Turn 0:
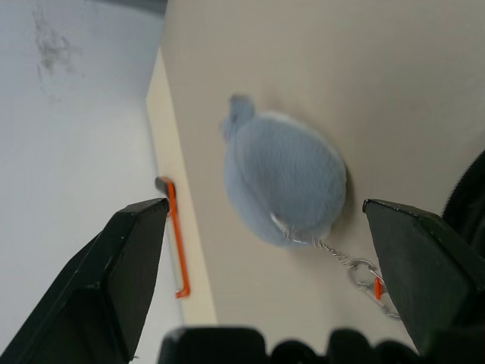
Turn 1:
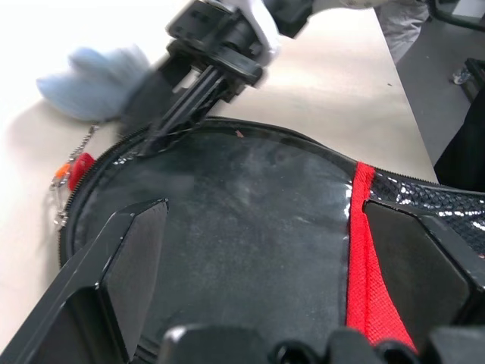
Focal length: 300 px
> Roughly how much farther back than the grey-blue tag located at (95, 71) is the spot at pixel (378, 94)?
Depth difference is 3.6 inches.
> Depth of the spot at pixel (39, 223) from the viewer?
I'd say 7.0 inches.
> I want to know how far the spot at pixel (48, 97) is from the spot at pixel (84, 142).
Approximately 2.1 inches.
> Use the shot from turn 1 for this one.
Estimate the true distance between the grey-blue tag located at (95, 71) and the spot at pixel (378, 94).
I'd say 10.8 inches.
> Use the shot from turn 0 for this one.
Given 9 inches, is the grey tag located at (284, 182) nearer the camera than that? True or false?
true
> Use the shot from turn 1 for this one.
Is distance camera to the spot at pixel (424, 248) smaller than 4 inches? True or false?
true
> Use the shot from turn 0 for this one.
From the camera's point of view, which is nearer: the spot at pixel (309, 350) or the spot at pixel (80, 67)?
The spot at pixel (309, 350).
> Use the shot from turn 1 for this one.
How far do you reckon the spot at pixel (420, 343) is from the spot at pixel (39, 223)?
Around 7.8 inches.
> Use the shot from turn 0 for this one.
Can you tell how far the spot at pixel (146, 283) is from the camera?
The camera is 3.2 inches from the spot at pixel (146, 283).
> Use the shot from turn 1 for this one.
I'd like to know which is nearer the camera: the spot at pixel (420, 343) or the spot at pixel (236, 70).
The spot at pixel (420, 343) is in front.
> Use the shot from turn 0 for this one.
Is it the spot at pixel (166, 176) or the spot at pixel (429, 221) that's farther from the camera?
The spot at pixel (166, 176) is the farther one.
